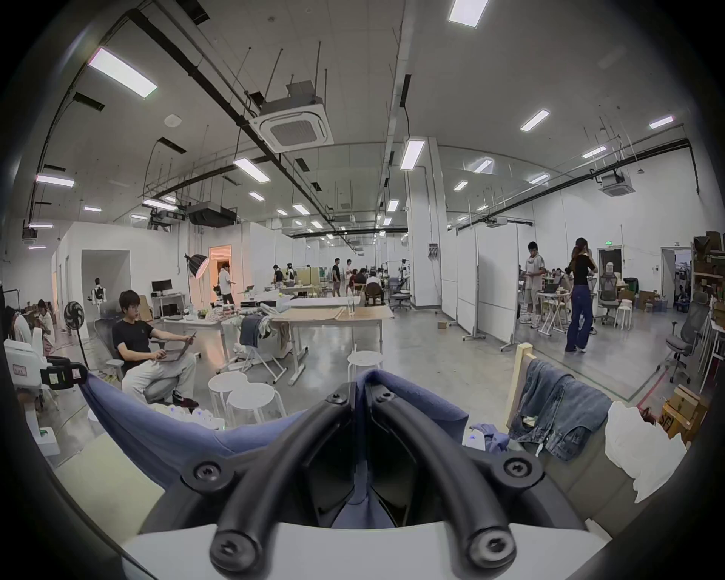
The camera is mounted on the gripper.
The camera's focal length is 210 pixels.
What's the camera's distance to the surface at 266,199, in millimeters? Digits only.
6808
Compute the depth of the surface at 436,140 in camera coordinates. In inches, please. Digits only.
202.3
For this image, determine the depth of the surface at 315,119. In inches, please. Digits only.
88.0
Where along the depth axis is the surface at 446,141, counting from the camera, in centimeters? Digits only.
511.3
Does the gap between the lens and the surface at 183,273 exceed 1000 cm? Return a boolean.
False
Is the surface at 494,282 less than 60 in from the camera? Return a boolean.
False
